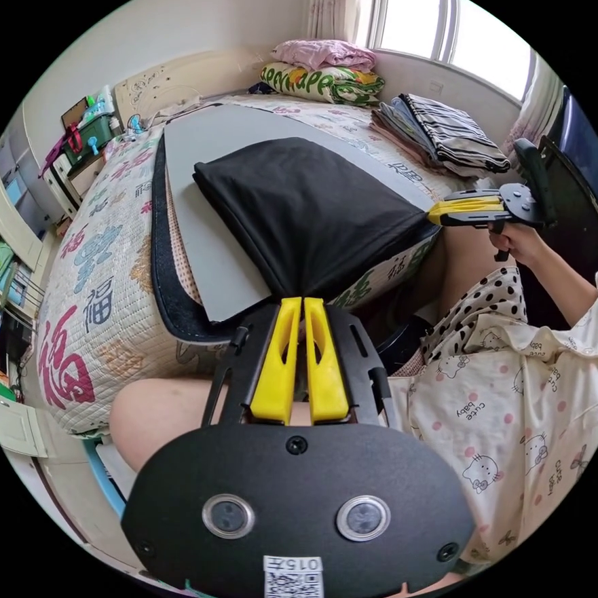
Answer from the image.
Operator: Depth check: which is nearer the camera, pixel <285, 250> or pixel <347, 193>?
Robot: pixel <285, 250>
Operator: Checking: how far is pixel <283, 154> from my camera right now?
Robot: 435 mm
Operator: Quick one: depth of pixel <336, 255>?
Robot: 340 mm
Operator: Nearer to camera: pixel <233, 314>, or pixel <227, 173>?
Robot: pixel <233, 314>
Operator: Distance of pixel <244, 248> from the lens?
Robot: 344 mm
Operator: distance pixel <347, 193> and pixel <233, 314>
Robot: 384 mm
